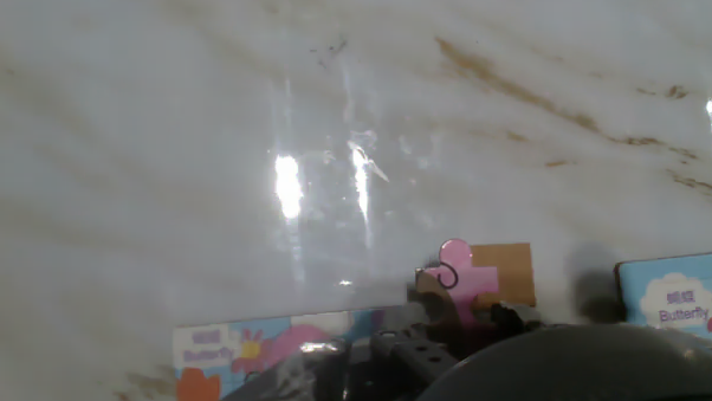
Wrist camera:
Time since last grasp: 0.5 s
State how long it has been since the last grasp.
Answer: It has been 0.5 seconds since the last grasp.
How far is the puzzle located at (247, 345) from me, looking through this camera? A rough figure will do.
Answer: 26cm
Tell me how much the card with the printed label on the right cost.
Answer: I can't tell its price from the photo.
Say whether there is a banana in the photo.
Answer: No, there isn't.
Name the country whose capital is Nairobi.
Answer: Kenya
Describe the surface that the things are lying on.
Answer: A shiny, white marble-patterned surface
Estimate how far from the lens the spot at pixel (169, 344) is. A rough figure will do.
Answer: 26cm
Can you measure the puzzle located at (247, 345) to the spot at pixel (386, 200)? A rough figure will do.
Answer: 10cm
